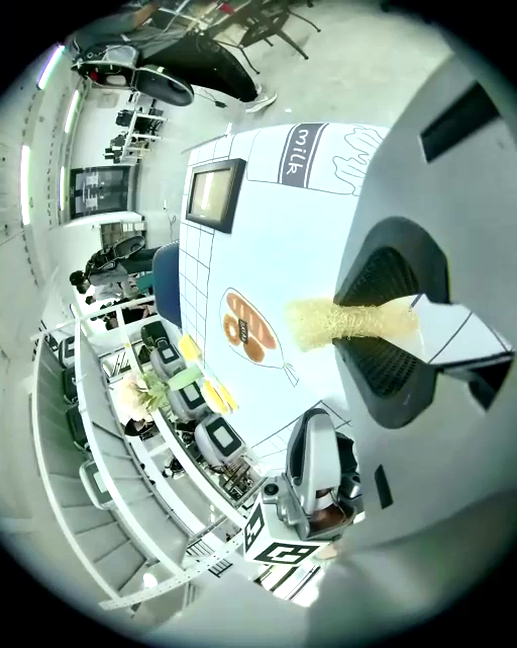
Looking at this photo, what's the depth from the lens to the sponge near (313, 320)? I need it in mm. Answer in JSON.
{"estimate_mm": 103}
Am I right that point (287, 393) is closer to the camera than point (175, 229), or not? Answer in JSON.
{"estimate": true}
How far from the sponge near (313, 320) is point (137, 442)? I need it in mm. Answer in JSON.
{"estimate_mm": 5428}
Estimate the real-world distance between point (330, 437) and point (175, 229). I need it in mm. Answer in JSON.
{"estimate_mm": 2852}
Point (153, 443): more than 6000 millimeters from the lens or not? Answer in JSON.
{"estimate": false}
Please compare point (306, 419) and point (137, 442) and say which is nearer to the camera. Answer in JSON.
{"estimate": "point (306, 419)"}
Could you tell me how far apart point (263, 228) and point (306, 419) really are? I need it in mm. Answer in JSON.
{"estimate_mm": 229}
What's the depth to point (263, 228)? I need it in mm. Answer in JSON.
{"estimate_mm": 182}
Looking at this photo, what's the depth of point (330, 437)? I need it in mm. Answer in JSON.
{"estimate_mm": 114}
